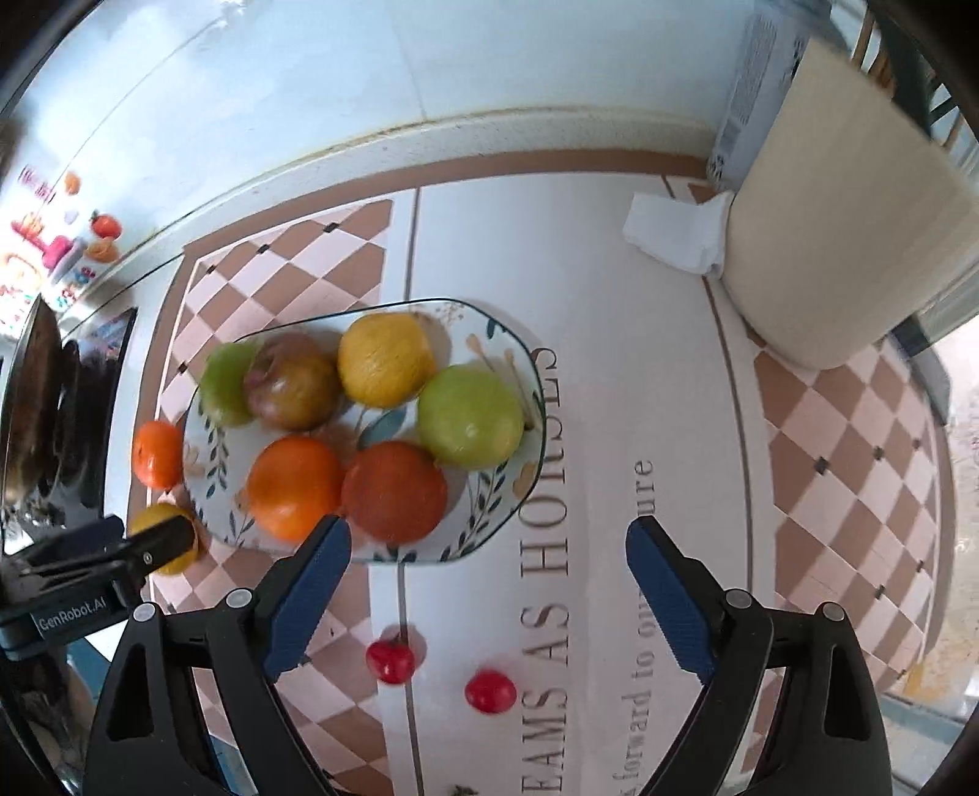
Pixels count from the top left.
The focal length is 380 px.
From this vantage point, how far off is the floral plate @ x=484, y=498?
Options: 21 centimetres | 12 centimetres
21 centimetres
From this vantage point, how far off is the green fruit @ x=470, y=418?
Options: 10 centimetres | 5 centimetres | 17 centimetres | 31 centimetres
17 centimetres
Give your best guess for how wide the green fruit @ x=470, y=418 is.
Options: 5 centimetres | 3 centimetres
5 centimetres
